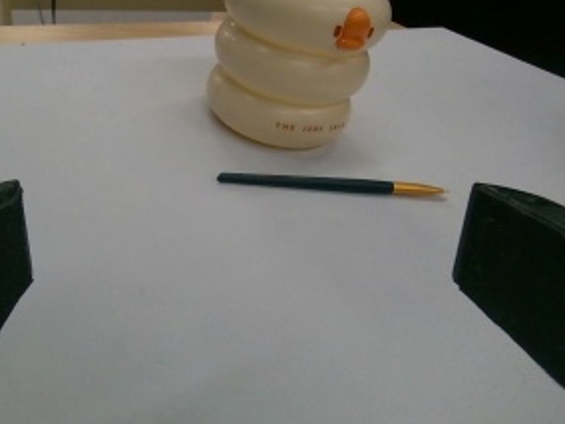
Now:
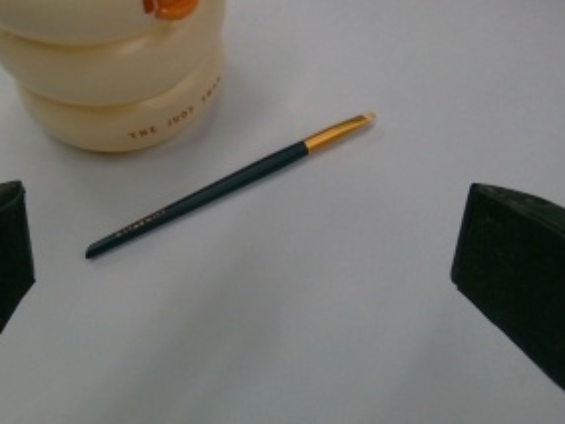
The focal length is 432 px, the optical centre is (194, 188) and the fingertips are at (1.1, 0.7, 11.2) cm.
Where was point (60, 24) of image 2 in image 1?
[277, 23]
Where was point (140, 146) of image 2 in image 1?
[275, 142]
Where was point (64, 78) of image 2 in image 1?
[256, 63]
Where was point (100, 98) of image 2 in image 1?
[271, 87]
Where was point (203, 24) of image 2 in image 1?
[352, 75]
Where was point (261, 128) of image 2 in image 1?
[361, 170]
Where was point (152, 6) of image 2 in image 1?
[338, 33]
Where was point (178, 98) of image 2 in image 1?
[316, 116]
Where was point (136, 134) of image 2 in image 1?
[280, 125]
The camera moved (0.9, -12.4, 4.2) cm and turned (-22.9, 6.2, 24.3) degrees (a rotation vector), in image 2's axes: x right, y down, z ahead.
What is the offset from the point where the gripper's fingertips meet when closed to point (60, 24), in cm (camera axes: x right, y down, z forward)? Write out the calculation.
Same point in image 1: (277, 23)
Lens distortion: small
Without the rotation = (277, 23) rotated by (22.9, -6.2, -24.3) degrees = (107, -236)
Disparity in y = -236 − 24 = -260 px
Pixels from centre = -236 − 188 = -424 px
Depth = (focal length × move down − pixels from centre × move ahead) / disparity = (432 × (-12.4) − (-424) × 4.2) / (-260) = (-5356.8 − (-1780.8)) / (-260) = -3576 / (-260) = 13.8 cm
Right of the camera = (x − centre x) × depth / focal length = (60 − 194) × 13.8 / 432 = -4.3 cm
Down from the camera = (y − centre y) × depth / focal length = (24 − 188) × 13.8 / 432 = -5.2 cm
Offset = (right, down, depth) − fingertips = (-4.3, -5.2, 13.8) − (1.1, 0.7, 11.2) = (-5.4, -5.9, 2.6) cm
Between the fingers? no
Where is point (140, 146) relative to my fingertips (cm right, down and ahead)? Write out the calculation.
Same point in image 1: (275, 142)
Lens distortion: small
Without the rotation = (275, 142) rotated by (22.9, -6.2, -24.3) degrees = (167, -69)
Disparity in y = -69 − 146 = -215 px
Pixels from centre = -69 − 188 = -257 px
Depth = (focal length × move down − pixels from centre × move ahead) / disparity = (432 × (-12.4) − (-257) × 4.2) / (-215) = (-5356.8 − (-1079.4)) / (-215) = -4277.4 / (-215) = 19.9 cm
Right of the camera = (x − centre x) × depth / focal length = (140 − 194) × 19.9 / 432 = -2.5 cm
Down from the camera = (y − centre y) × depth / focal length = (146 − 188) × 19.9 / 432 = -1.9 cm
Offset = (right, down, depth) − fingertips = (-2.5, -1.9, 19.9) − (1.1, 0.7, 11.2) = (-3.6, -2.6, 8.7) cm
Between the fingers? no
